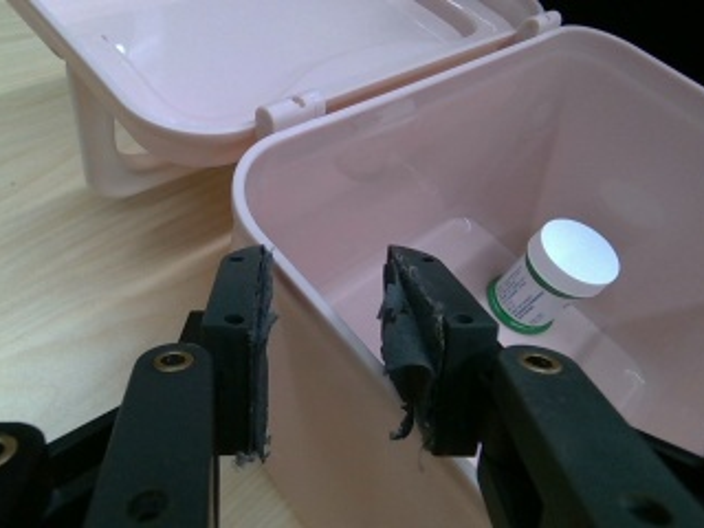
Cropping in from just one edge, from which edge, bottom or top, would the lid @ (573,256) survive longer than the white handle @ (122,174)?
Top.
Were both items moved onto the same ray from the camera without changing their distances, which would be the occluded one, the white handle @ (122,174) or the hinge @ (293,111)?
The white handle.
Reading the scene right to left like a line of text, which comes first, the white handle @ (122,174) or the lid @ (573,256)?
The lid.
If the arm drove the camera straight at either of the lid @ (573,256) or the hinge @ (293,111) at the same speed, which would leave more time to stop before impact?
The lid.
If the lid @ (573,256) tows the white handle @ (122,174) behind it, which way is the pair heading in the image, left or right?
Right.
